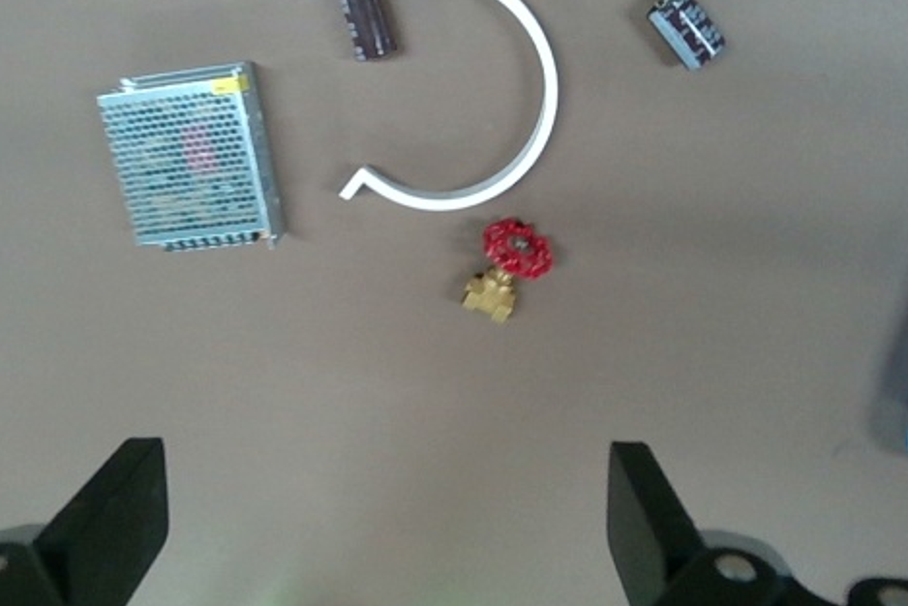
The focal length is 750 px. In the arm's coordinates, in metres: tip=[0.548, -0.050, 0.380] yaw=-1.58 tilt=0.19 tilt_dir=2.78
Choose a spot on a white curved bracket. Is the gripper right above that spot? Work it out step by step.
White curved bracket: at (370, 179)
Where the gripper would land: (453, 144)
Offset right in the image ≈ -0.057 m
Offset up in the image ≈ -0.021 m
Image right, in the arm's axes = (cos(yaw), sin(yaw)) = (cos(-1.58), sin(-1.58)) = (-0.009, -1.000)
Image up, in the arm's axes = (-sin(yaw), cos(yaw)) = (1.000, -0.009)
Move = offset right × image right + offset up × image up = -0.057 × (-0.009, -1.000) + (-0.021) × (1.000, -0.009) = (-0.020, 0.057) m
New position = tip + move = (0.548, -0.050) + (-0.020, 0.057) = (0.528, 0.007) m
Distance to move = √((-0.020)² + 0.057²) = 0.060 m
Lined up (within 0.02 m)? 0.060 ≥ 0.02, so no
